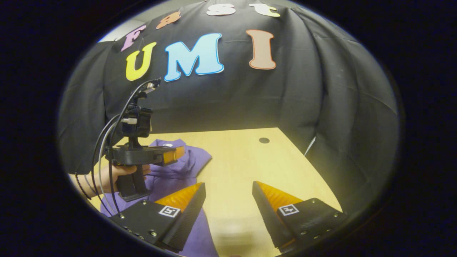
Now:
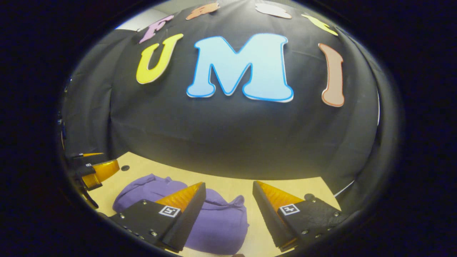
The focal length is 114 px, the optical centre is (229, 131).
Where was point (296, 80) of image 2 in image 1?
[226, 59]
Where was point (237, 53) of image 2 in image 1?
[191, 50]
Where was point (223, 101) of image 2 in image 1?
[186, 80]
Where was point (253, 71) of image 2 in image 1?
[200, 59]
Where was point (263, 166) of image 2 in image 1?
[219, 116]
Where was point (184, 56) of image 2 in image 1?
[159, 58]
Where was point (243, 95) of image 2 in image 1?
[196, 73]
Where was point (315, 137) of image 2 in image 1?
[251, 91]
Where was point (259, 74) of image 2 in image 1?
[203, 60]
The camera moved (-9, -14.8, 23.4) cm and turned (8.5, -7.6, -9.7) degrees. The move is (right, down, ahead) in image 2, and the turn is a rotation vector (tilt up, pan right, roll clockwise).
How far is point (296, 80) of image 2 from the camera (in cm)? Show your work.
In image 1: (226, 59)
Lens distortion: too large to triangulate
Depth ~ 27.6 cm
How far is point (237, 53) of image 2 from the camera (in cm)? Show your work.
In image 1: (191, 50)
Lens distortion: too large to triangulate
Depth ~ 28.6 cm
